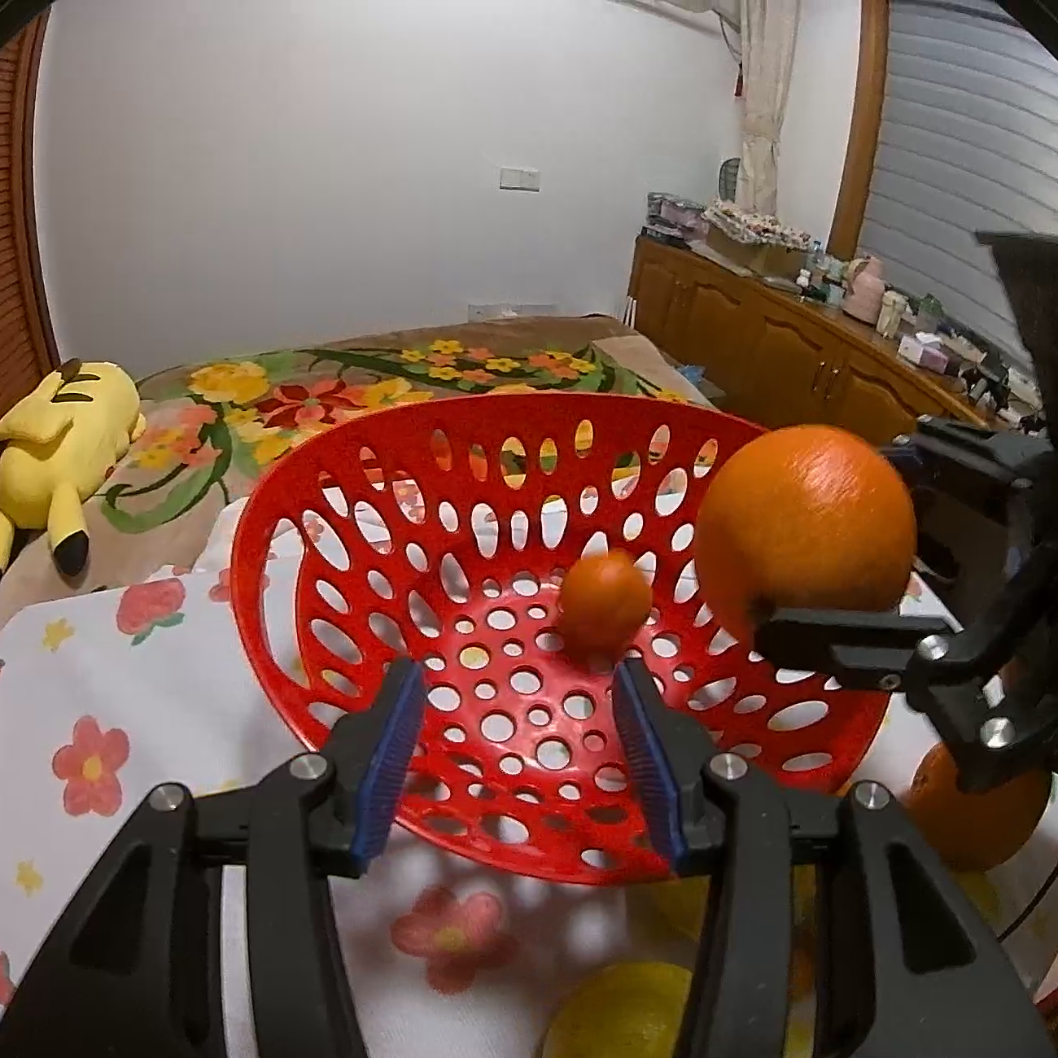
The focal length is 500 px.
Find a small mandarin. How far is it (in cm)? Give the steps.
Location: (605, 601)
Edges: (560, 584), (638, 630)
Size in the image = √((638 - 560)² + (630 - 584)²) = 91 px
Actual size ≈ 4.3 cm
Depth = focal length · actual size / size in the image = 500 · 4.3 / 91 = 23.6 cm
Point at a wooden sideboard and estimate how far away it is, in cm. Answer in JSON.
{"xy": [794, 343], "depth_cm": 132.1}
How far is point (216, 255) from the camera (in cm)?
135.3
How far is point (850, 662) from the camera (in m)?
0.097
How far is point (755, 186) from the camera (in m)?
1.460
